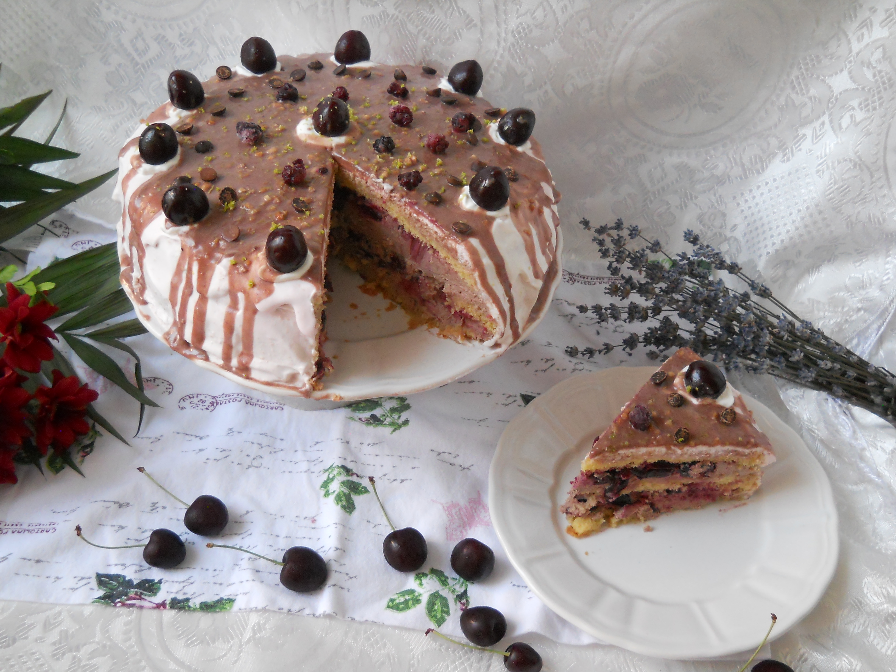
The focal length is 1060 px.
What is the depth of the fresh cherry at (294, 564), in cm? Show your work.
Endpoints: (207, 547), (315, 551)
True span ≈ 6.2 cm
Span in pixels = √((315 - 207)² + (551 - 547)²) = 108 px
Depth = focal length × true span / span in pixels = 1060 × 6.2 / 108 = 60.9 cm
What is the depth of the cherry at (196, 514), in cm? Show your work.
Endpoints: (137, 469), (225, 505)
True span ≈ 5.7 cm
Span in pixels = √((225 - 137)² + (505 - 469)²) = 95 px
Depth = focal length × true span / span in pixels = 1060 × 5.7 / 95 = 63.6 cm
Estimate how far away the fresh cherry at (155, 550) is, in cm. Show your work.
Endpoints: (81, 539), (184, 544)
True span ≈ 6.0 cm
Span in pixels = √((184 - 81)² + (544 - 539)²) = 103 px
Depth = focal length × true span / span in pixels = 1060 × 6.0 / 103 = 61.7 cm
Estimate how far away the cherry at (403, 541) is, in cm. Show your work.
Endpoints: (373, 477), (391, 566)
True span ≈ 5.3 cm
Span in pixels = √((391 - 373)² + (566 - 477)²) = 91 px
Depth = focal length × true span / span in pixels = 1060 × 5.3 / 91 = 61.7 cm
